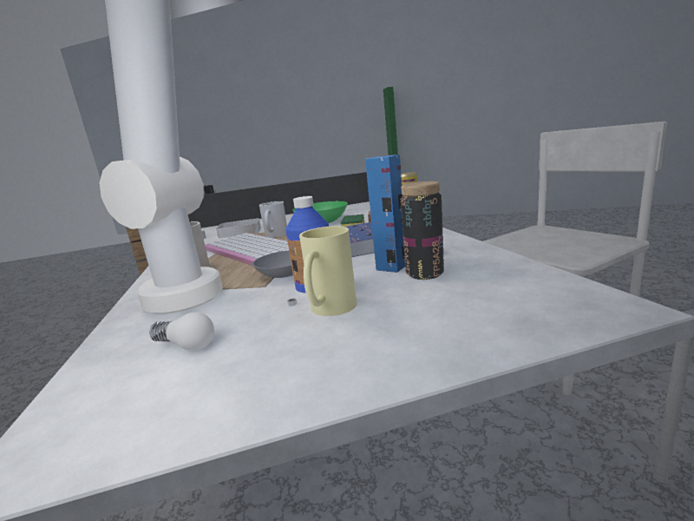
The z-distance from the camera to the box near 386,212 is 24.1 inches.
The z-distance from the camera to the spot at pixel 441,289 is 21.5 inches.
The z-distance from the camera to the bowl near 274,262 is 28.7 inches.
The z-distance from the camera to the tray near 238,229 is 42.7 inches.
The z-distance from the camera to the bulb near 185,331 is 17.0 inches.
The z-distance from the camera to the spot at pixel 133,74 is 19.1 inches.
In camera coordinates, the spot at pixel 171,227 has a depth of 22.3 inches.
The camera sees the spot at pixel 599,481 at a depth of 37.3 inches.
